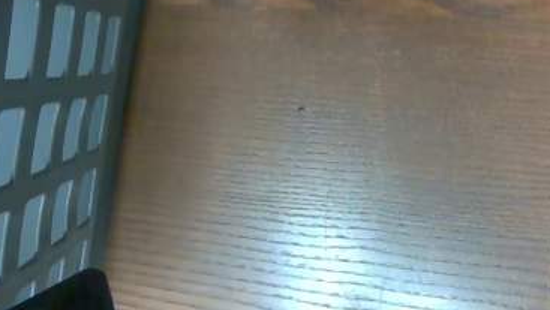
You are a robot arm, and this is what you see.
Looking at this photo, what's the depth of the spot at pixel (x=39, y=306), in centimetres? 8.6 centimetres
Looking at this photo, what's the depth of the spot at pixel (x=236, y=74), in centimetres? 27.5 centimetres
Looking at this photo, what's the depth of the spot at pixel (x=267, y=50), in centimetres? 26.9 centimetres
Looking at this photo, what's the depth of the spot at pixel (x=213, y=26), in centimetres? 27.3 centimetres
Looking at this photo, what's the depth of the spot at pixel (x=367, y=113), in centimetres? 26.4 centimetres
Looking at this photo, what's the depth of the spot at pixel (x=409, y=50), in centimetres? 25.4 centimetres
